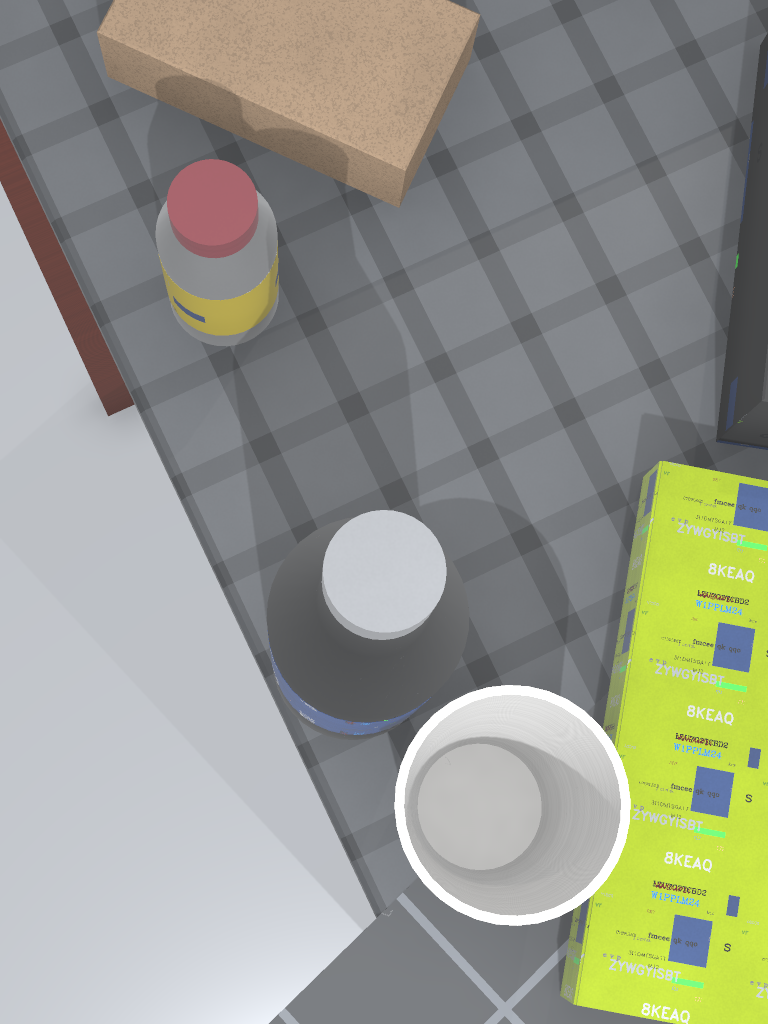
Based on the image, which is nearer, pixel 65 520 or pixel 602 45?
pixel 602 45

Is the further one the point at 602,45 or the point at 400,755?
the point at 602,45

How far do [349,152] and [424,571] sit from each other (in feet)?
0.893

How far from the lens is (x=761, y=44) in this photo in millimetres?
691

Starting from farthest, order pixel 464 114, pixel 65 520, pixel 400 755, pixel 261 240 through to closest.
pixel 65 520 → pixel 464 114 → pixel 400 755 → pixel 261 240

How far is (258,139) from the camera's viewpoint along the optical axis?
670mm

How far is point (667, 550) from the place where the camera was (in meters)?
0.623

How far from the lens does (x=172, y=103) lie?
673mm

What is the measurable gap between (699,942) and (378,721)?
160mm

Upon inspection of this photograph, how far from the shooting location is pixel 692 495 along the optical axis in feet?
2.056

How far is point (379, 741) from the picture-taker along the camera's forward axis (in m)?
0.637

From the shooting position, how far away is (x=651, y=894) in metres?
0.600

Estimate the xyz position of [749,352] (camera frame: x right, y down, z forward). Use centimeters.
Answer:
(13.4, -5.8, 62.8)

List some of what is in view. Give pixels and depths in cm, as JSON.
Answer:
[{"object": "box", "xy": [303, 75], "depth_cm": 63.8}]

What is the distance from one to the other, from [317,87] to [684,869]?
31.4 cm

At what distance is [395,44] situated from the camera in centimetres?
64.3

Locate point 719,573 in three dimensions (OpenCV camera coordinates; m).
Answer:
(0.122, 0.022, 0.622)

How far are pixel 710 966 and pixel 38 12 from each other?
444 mm
